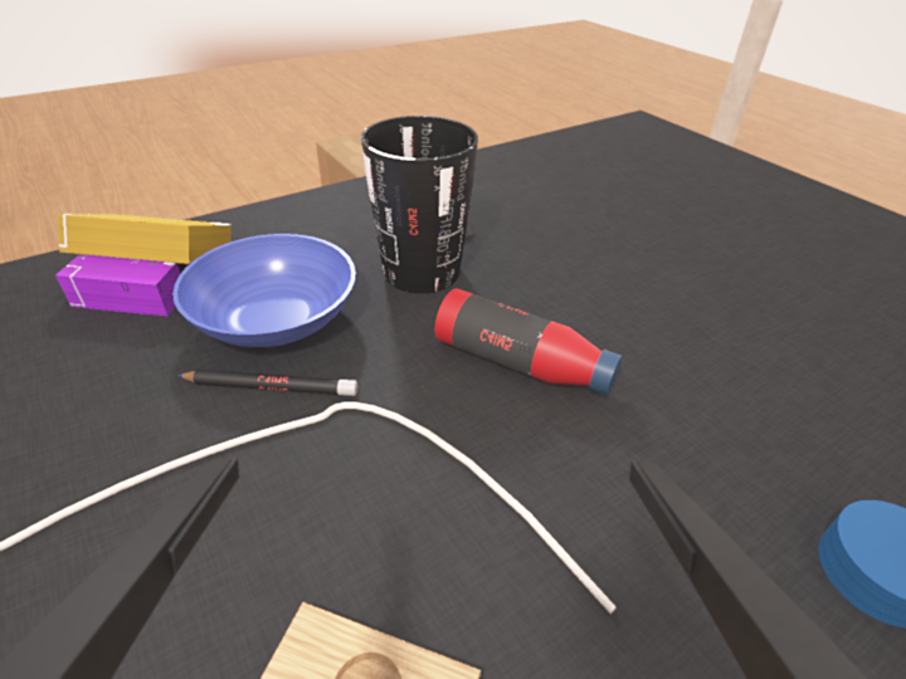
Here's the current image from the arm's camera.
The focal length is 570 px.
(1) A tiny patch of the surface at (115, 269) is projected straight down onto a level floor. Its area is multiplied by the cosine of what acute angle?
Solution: Roughly 0 deg
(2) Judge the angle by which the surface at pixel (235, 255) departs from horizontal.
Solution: Roughly 64 deg
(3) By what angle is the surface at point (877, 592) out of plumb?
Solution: Roughly 1 deg
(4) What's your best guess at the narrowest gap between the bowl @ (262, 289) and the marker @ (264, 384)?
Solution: Roughly 20mm
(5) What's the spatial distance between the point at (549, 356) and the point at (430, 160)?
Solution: Roughly 168mm
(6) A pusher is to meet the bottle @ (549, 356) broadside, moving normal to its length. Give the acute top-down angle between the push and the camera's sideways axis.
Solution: Roughly 62 deg
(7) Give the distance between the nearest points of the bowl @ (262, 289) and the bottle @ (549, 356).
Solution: Roughly 71mm
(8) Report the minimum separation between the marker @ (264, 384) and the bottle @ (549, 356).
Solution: Roughly 72mm
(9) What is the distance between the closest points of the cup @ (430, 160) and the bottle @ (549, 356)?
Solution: Roughly 44mm
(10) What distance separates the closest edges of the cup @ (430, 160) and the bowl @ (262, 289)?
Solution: Roughly 32mm
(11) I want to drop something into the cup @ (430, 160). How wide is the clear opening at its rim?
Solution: Roughly 88mm
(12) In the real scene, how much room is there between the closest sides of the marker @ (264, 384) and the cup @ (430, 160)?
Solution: Roughly 123mm
